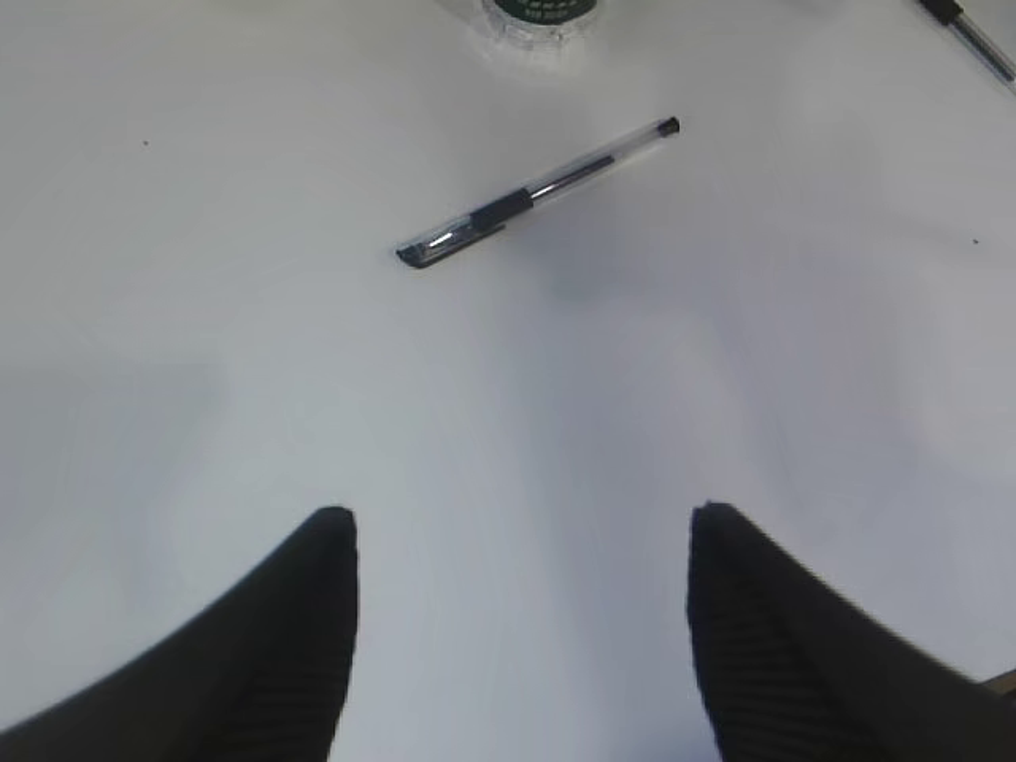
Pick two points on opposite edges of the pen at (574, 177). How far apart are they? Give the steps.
Real size: about 15.0 cm
Opposite edges: (404, 261), (678, 127)
Apparent size = sqrt((678 - 404)^2 + (261 - 127)^2) = 305 px
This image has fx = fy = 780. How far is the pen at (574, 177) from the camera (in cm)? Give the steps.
Distance = focal length * real size / apparent size = 780 * 15.0 / 305 = 38.4 cm
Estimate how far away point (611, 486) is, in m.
0.356
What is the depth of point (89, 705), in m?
0.070
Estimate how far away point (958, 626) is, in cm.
35.8
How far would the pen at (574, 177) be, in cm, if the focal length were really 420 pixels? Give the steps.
Distance = focal length * real size / apparent size = 420 * 15.0 / 305 = 20.7 cm
